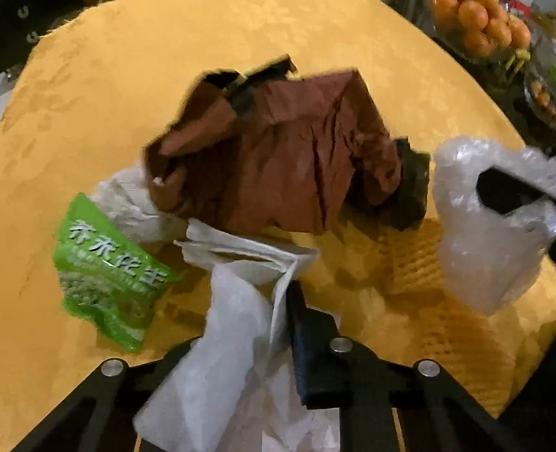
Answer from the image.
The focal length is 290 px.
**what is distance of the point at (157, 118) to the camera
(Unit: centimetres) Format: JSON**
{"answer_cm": 18.9}

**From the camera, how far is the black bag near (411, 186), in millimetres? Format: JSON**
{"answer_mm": 133}

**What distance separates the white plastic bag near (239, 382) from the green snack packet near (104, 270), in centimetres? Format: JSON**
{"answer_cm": 7.1}

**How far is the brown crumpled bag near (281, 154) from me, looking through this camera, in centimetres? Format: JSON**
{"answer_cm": 9.2}

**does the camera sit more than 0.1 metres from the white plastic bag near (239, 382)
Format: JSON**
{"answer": false}

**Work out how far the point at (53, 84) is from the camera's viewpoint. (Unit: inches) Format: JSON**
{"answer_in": 8.0}

